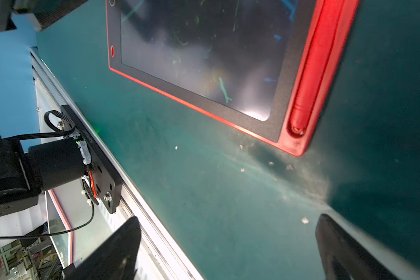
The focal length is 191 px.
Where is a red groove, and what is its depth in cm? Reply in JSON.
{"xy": [343, 20], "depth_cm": 8.7}
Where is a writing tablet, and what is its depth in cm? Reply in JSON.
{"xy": [201, 35], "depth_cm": 13.6}
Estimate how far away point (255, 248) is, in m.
0.143
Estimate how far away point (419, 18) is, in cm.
7.4
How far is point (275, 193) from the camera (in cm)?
12.5
